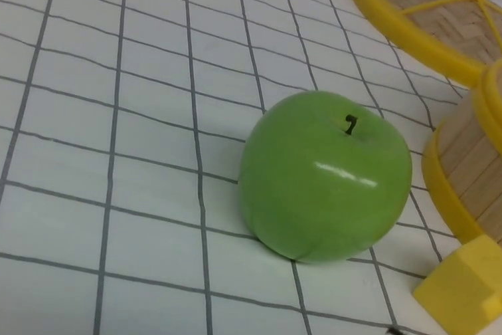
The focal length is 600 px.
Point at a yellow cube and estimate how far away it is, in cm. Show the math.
Position in the image: (473, 295)
Endpoints: (445, 258), (499, 316)
Span in pixels = √((499 − 445)² + (316 − 258)²) = 79 px
Real span ≈ 3.6 cm
Distance = focal length × real span ÷ span in pixels = 600 × 3.6 ÷ 79 = 27.3 cm
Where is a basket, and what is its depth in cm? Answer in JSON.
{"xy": [482, 181], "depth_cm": 34.5}
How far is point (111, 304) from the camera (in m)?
0.240
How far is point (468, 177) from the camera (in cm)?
35.4
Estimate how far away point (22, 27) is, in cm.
34.8
